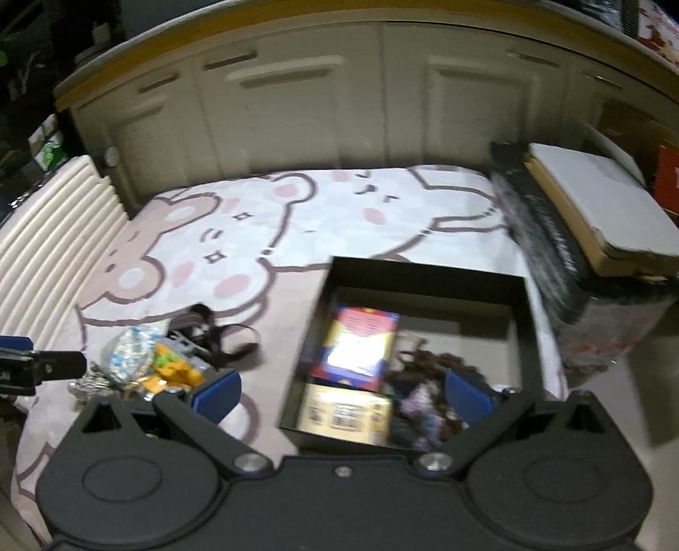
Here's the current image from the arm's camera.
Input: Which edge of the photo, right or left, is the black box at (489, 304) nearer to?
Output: right
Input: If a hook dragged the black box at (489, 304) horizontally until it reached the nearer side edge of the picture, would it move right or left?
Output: right
